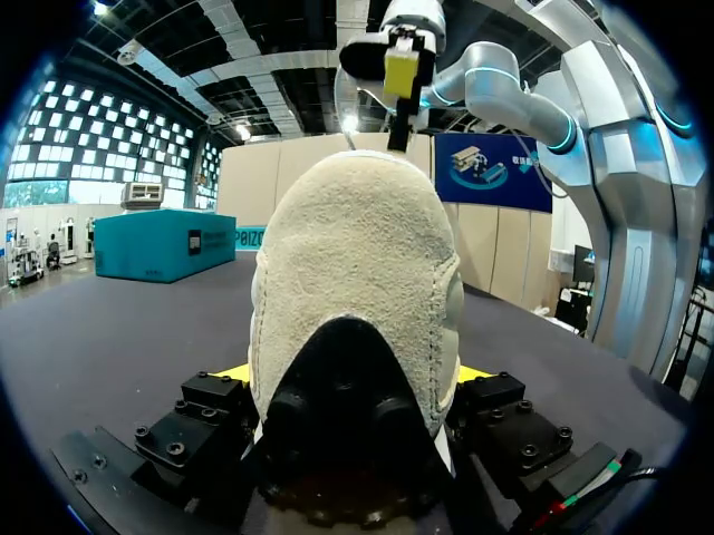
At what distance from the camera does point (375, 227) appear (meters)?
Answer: 0.06m.
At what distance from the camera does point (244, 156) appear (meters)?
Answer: 2.25m.
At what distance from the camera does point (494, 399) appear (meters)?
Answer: 0.06m.
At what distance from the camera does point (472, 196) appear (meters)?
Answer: 1.68m.
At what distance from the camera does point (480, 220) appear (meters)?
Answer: 2.10m.
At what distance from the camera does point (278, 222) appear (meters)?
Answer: 0.07m.
